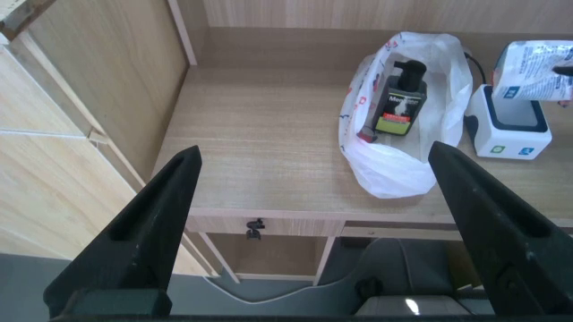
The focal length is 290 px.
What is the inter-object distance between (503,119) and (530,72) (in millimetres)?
73

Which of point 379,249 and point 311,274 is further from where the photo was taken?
point 379,249

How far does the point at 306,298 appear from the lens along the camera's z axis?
998 mm

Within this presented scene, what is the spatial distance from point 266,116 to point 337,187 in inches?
7.08

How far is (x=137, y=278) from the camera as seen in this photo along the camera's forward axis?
7.8cm

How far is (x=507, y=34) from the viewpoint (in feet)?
2.17

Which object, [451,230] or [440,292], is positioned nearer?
[451,230]

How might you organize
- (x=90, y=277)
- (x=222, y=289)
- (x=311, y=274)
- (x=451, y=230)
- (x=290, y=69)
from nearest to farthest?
(x=90, y=277) < (x=451, y=230) < (x=290, y=69) < (x=311, y=274) < (x=222, y=289)

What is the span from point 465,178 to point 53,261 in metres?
1.40

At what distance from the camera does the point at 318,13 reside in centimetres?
64.1

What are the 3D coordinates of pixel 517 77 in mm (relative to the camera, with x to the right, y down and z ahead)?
(326, -128, 411)

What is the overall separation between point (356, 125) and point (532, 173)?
306 millimetres

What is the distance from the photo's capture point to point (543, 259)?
2.86 inches

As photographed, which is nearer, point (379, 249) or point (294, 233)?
point (294, 233)

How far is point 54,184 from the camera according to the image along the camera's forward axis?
0.49 metres

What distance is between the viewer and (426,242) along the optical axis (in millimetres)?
1085

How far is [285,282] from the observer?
3.365ft

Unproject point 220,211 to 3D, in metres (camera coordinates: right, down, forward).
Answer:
(-0.091, 0.062, 0.434)

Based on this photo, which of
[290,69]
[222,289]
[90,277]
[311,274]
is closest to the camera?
[90,277]

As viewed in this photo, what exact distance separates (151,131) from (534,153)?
0.61 metres

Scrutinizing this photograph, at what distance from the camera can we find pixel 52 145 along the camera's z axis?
39.0 cm

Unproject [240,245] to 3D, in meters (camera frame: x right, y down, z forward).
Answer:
(-0.140, 0.251, 0.977)

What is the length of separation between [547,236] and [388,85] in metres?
0.39
